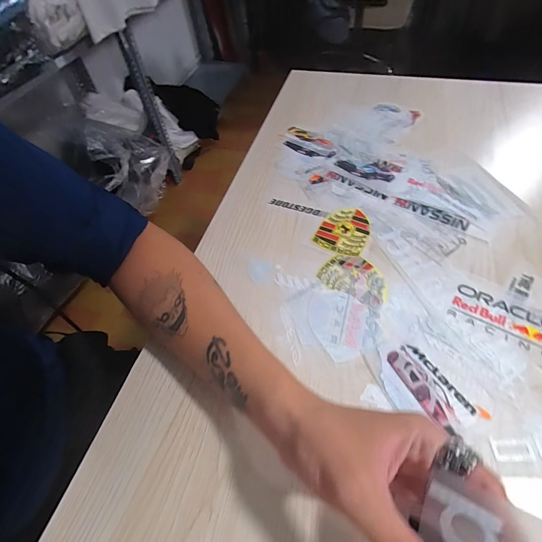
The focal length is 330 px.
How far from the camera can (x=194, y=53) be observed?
6.441 ft

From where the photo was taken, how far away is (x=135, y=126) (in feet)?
4.090

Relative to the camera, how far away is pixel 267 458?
26.7cm

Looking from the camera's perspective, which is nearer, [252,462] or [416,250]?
[252,462]

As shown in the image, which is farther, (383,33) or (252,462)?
(383,33)

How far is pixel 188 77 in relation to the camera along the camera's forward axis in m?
2.030

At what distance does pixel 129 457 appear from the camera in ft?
0.905

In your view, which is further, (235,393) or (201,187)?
(201,187)

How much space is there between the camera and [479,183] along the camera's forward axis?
412 millimetres

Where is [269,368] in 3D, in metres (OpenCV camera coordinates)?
(-0.001, 0.071, 0.240)

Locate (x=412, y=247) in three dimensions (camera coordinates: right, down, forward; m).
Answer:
(0.162, -0.027, 0.374)

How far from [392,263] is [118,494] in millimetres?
333

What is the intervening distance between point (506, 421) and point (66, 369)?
0.486 metres

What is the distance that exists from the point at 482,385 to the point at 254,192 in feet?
1.084

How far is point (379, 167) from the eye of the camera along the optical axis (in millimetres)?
448

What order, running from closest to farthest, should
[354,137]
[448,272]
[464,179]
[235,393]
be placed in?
1. [235,393]
2. [448,272]
3. [464,179]
4. [354,137]

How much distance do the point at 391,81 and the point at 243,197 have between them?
388 millimetres

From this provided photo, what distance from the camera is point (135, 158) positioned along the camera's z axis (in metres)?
1.295

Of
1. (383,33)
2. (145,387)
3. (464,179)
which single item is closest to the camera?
(145,387)

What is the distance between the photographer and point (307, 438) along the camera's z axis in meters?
0.195

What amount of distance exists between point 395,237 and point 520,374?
17.8 cm

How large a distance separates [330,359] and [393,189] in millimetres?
241

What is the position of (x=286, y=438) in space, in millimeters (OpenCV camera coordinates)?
(10, 107, 209)
